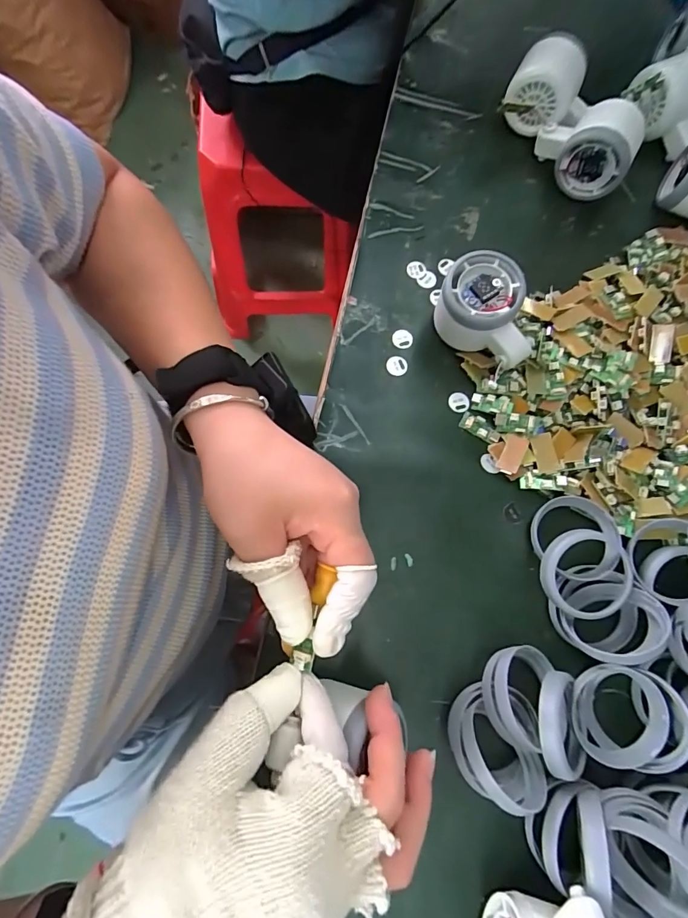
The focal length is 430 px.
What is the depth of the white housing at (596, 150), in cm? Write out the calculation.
Endpoints: (539, 160), (641, 112)
Physical span ~ 10.2 cm
Span in the image = sqrt((641 - 539)**2 + (160 - 112)**2) = 113 px
Distance from the camera = focal length * physical span / span in the image = 430 * 10.2 / 113 = 38.8 cm
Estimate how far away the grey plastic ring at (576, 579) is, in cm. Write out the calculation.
Endpoints: (539, 575), (633, 575)
Physical span ~ 6.5 cm
Span in the image = 633 - 539 = 94 px
Distance from the camera = focal length * physical span / span in the image = 430 * 6.5 / 94 = 29.7 cm
